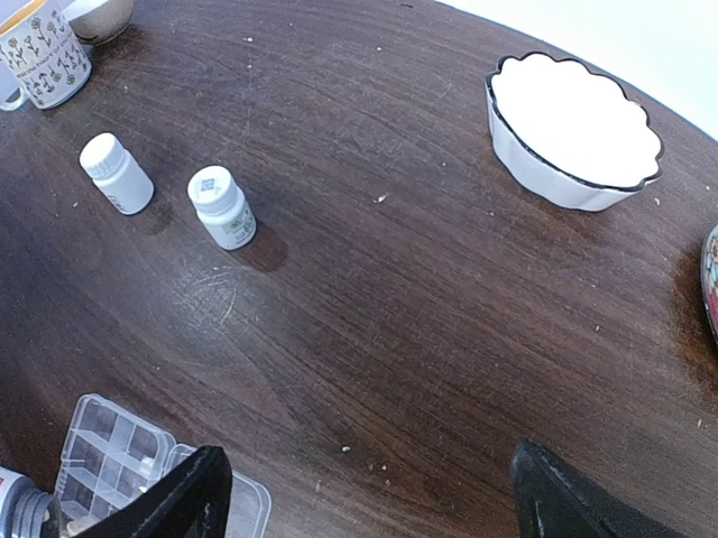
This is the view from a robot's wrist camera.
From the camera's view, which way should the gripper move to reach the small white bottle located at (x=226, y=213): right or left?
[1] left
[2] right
1
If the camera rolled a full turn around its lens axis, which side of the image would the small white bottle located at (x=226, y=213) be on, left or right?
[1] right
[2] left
2
